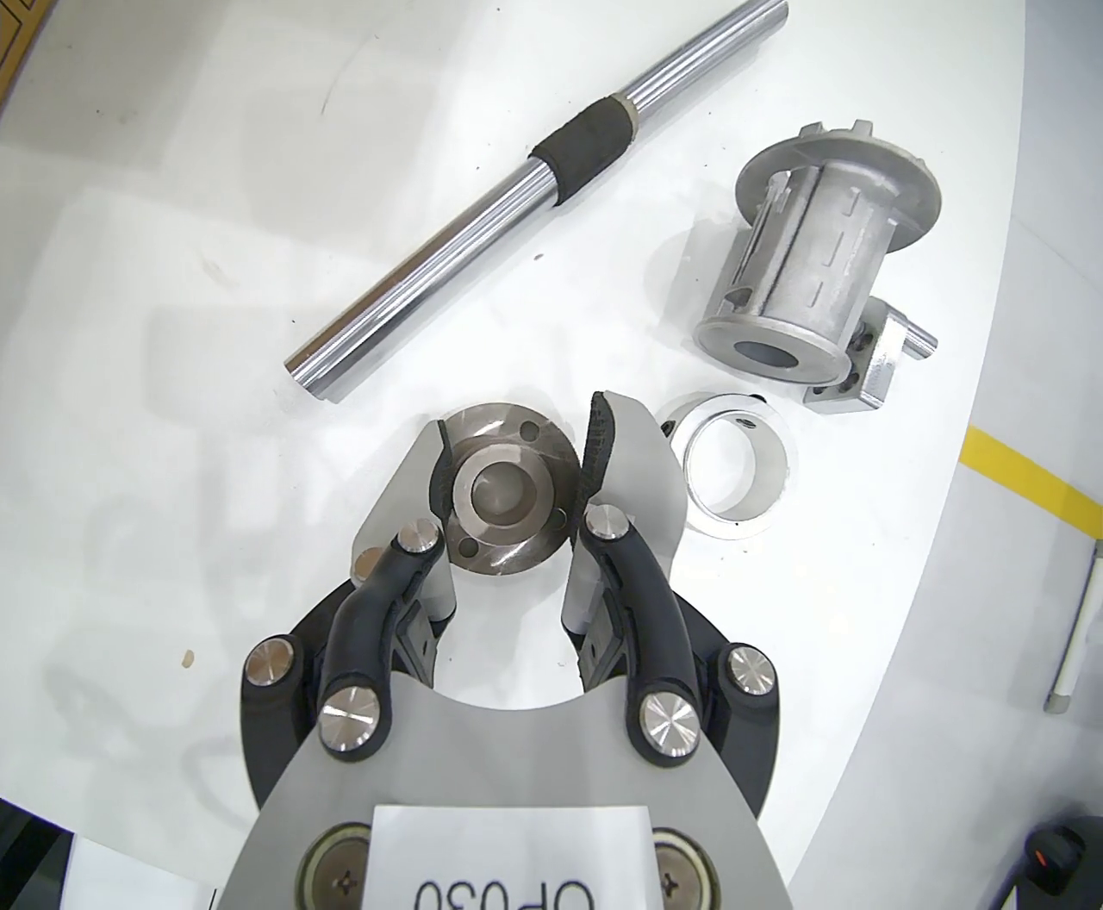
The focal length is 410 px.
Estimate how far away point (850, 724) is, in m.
0.16
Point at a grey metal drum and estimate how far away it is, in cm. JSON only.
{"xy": [808, 275], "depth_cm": 10.8}
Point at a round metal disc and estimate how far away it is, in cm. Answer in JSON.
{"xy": [507, 489], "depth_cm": 10.6}
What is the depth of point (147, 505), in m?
0.12
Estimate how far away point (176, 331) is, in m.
0.13
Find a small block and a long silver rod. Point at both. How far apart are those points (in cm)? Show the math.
Small block: pixel (872, 370), depth ≈ 13.2 cm
Long silver rod: pixel (535, 197), depth ≈ 12.8 cm
Gap in the image plane ≈ 12.6 cm
Depth gap = 13.2 − 12.8 = 0.4 cm
Total distance = √(gap in the image plane² + depth gap²) = √(12.6² + 0.4²) = 12.6 cm
